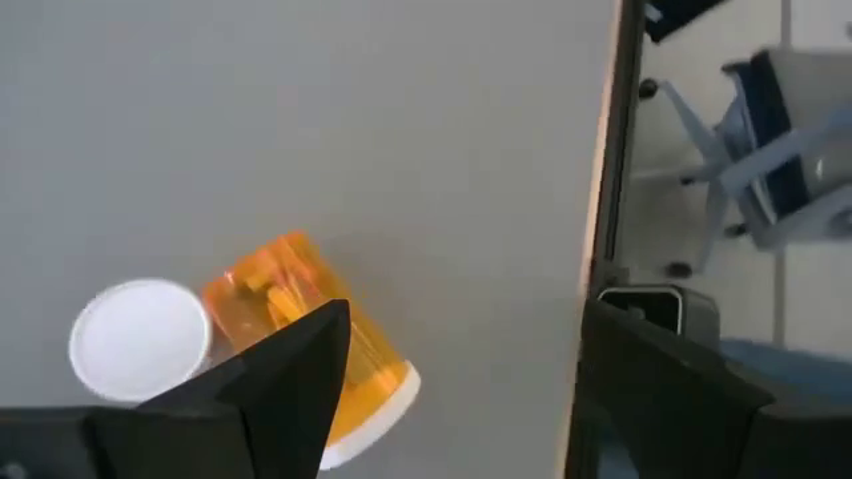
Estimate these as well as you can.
from the fingertips, is the white cap at (140,339) under 100 mm away
True or false?
Answer: True
